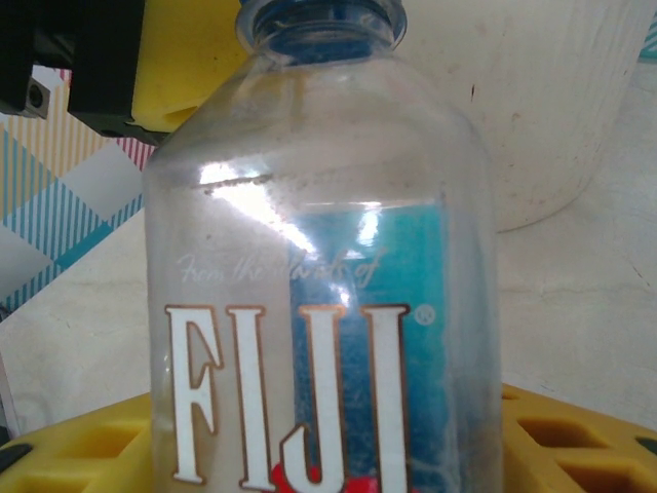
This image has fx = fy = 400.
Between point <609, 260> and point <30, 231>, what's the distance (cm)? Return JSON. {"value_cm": 65.2}
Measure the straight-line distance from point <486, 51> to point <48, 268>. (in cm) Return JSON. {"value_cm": 61.1}
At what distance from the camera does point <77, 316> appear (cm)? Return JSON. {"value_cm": 46.1}
